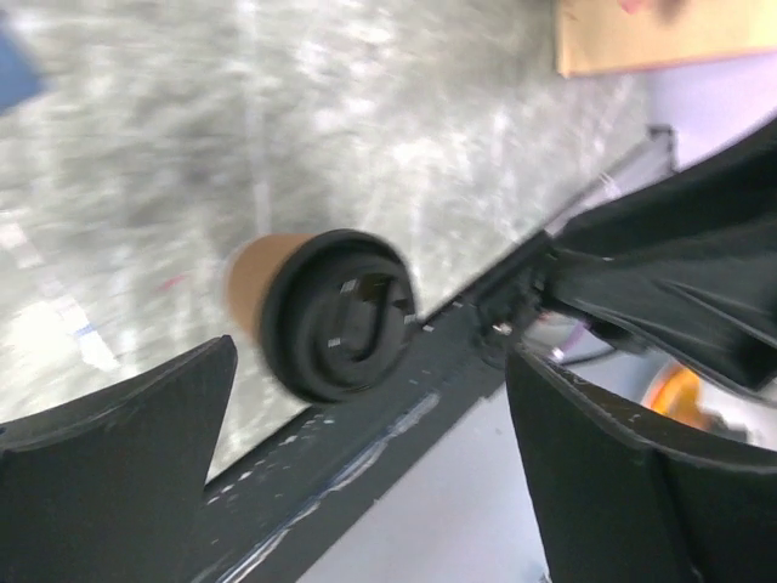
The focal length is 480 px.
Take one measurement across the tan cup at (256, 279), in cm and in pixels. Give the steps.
Real span ≈ 5.7 cm
Edges: (234, 321), (280, 235)
Span in the image = √((280 − 234)² + (321 − 235)²) = 98 px
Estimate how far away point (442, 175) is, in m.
0.375
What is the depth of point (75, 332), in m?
0.242
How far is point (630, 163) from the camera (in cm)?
55.4
